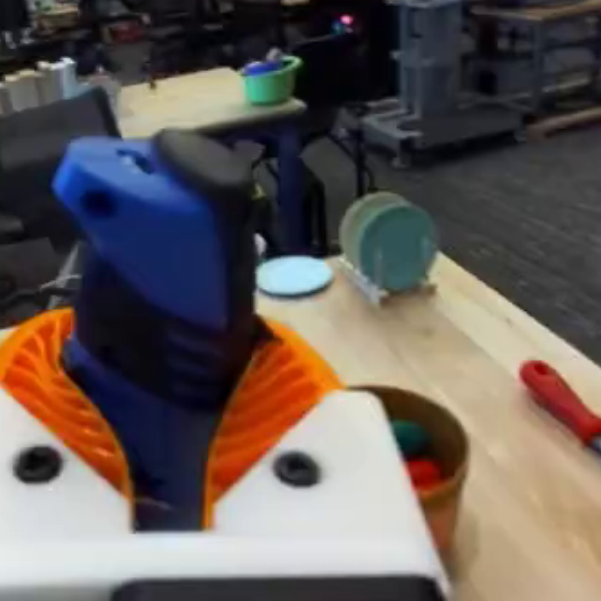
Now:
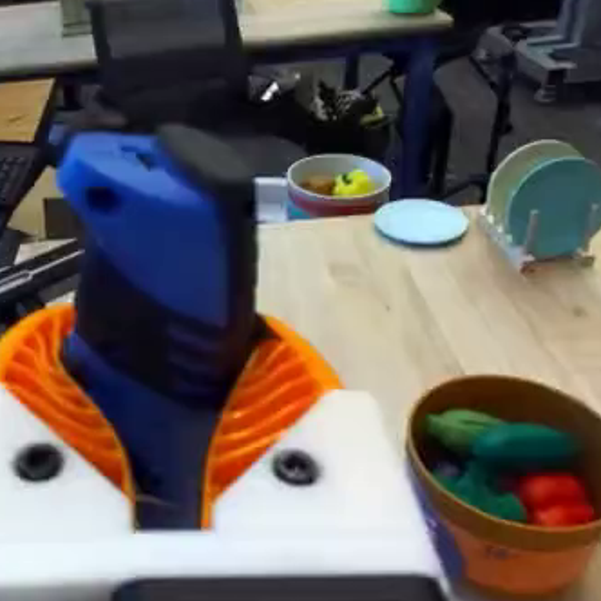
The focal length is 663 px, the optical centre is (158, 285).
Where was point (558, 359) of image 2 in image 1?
[416, 372]
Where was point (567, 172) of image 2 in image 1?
[398, 217]
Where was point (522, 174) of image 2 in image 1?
[362, 223]
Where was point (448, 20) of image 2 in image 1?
[301, 106]
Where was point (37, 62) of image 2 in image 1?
out of view
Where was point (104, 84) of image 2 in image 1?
out of view
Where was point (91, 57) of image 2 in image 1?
out of view
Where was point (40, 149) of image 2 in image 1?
out of view
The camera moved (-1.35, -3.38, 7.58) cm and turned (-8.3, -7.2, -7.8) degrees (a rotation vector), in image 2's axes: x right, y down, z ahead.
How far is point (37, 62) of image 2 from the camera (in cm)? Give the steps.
Match in image 1: out of view, so can't triangulate
Depth by eye ≈ 213.6 cm
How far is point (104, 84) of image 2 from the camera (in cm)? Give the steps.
Match in image 1: out of view, so can't triangulate
Depth by eye ≈ 200.5 cm
